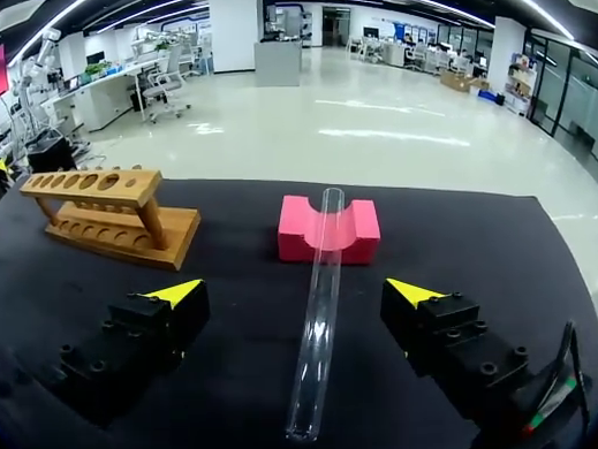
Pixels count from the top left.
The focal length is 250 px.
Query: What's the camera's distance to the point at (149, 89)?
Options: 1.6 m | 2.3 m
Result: 2.3 m
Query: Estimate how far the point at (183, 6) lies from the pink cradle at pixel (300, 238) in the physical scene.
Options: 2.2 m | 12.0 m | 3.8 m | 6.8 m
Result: 6.8 m
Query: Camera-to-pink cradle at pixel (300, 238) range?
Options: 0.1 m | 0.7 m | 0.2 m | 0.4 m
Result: 0.2 m
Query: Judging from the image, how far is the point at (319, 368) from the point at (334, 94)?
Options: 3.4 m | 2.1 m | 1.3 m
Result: 3.4 m
